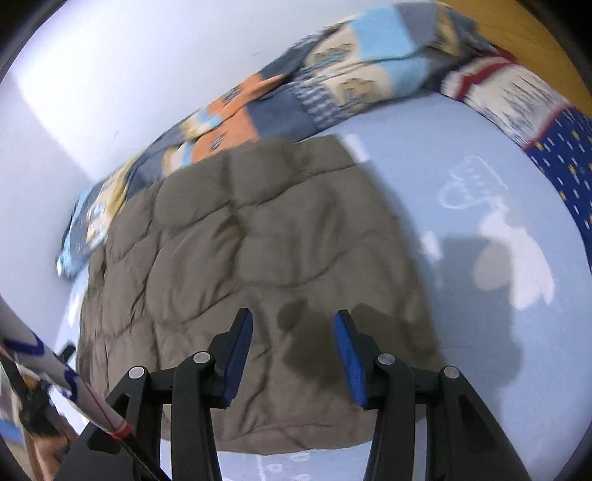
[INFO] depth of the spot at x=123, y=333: 0.162 m
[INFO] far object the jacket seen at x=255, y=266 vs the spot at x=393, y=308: the jacket seen at x=255, y=266
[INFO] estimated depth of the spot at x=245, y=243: 0.183 m
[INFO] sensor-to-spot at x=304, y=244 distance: 0.173 m
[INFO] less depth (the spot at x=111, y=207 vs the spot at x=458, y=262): the spot at x=458, y=262
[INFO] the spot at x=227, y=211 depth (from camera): 0.204 m
